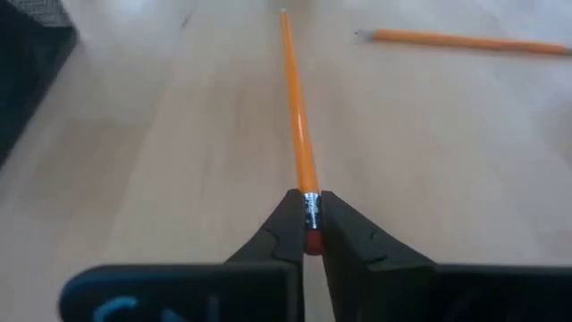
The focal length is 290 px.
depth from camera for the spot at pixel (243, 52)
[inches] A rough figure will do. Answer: Approx. 9 in
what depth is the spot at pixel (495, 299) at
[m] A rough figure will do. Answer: Approx. 0.04 m
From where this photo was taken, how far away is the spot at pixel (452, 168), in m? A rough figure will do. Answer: Approx. 0.15 m
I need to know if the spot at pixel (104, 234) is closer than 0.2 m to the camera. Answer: Yes
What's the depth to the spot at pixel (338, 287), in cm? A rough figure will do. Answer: Approx. 8 cm
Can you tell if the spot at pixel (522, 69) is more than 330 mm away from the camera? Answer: No
